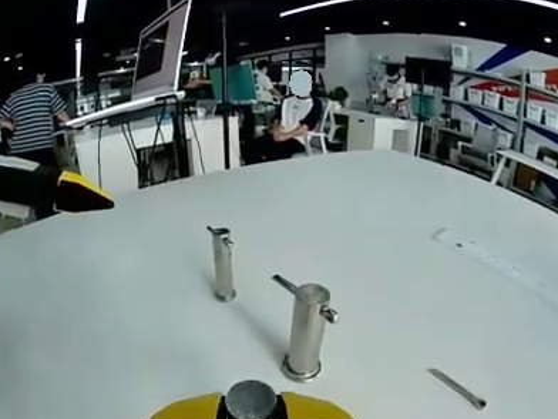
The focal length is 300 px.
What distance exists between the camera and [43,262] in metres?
0.285

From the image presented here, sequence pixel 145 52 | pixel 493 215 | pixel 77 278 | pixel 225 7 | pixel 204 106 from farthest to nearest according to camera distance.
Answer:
pixel 204 106, pixel 225 7, pixel 145 52, pixel 493 215, pixel 77 278

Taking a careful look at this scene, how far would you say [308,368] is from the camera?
0.168 meters

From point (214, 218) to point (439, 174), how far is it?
0.655m

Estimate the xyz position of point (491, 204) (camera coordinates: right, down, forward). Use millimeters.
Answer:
(485, -35, 559)

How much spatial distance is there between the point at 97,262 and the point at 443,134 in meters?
5.522

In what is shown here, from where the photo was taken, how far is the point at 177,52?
0.581 meters

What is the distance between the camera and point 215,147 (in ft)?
6.760

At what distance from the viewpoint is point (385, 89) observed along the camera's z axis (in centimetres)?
416.8

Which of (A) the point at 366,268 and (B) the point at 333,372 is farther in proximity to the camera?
(A) the point at 366,268

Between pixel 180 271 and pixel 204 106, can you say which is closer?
pixel 180 271

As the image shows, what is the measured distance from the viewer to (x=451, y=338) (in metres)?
0.204

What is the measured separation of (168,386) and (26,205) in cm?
16.8

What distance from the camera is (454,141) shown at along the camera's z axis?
4.446m

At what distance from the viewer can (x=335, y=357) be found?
0.625 ft

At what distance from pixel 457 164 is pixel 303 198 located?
15.538ft

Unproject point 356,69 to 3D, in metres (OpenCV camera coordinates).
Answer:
(1.631, -2.882, 5.536)

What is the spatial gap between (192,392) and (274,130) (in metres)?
2.413

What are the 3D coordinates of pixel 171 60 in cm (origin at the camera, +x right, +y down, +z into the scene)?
(-22.8, -35.2, 60.0)

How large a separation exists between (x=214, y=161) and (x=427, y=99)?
10.277ft

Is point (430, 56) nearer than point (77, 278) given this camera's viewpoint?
No

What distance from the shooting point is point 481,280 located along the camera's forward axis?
0.936ft

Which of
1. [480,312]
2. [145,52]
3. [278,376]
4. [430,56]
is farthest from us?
[430,56]
